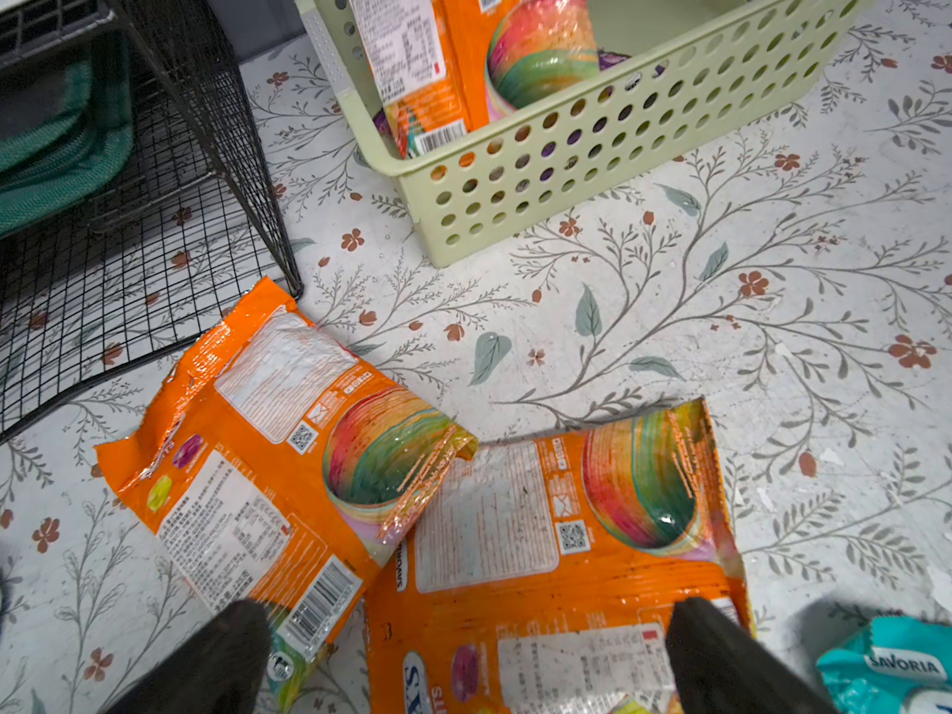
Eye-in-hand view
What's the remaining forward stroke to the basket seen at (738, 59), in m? It's 0.206m.
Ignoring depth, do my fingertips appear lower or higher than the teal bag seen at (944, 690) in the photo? The fingertips are higher in the photo.
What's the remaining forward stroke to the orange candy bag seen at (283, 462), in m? It's 0.100m.
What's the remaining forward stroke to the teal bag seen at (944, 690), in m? It's 0.023m.
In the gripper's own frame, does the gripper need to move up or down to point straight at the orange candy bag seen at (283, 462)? Go down.
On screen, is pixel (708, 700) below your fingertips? Yes.
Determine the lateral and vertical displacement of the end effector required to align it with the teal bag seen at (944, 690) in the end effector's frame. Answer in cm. The gripper should go 16.8cm right and 7.0cm down.
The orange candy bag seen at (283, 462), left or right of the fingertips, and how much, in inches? Best guess: 3.3in left.
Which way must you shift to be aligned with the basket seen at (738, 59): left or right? Right for the basket seen at (738, 59).
